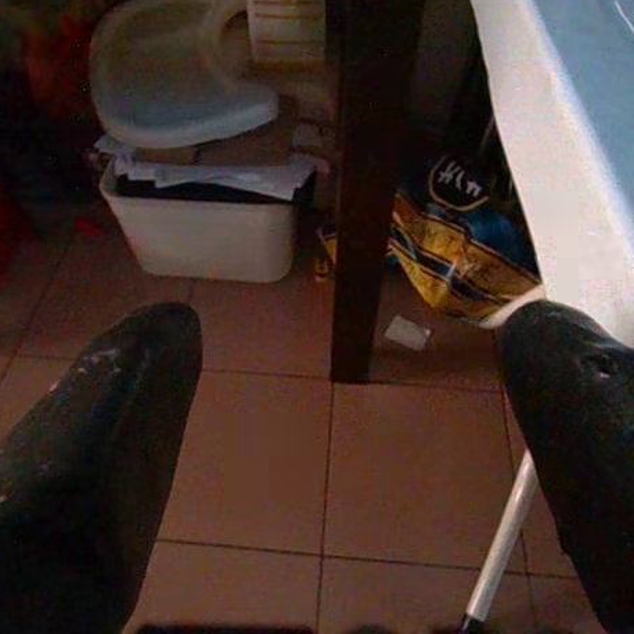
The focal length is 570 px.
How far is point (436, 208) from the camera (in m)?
0.840
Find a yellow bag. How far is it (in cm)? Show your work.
Position in the image: (458, 247)
Opposite edges: (409, 181), (504, 307)
Span in pixels = sqrt((504 - 409)^2 + (307 - 181)^2) = 158 px
Actual span ≈ 24.1 cm
Distance = focal length * actual span / span in pixels = 570 * 24.1 / 158 = 86.9 cm
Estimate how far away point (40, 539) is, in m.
0.057
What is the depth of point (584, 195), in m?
0.136
